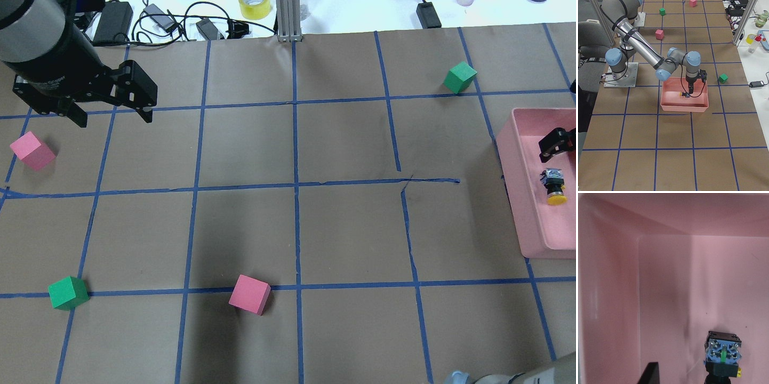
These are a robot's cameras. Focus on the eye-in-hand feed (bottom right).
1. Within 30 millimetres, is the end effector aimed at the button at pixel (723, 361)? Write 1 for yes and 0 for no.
1
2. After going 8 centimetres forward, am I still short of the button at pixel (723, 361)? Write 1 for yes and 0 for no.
0
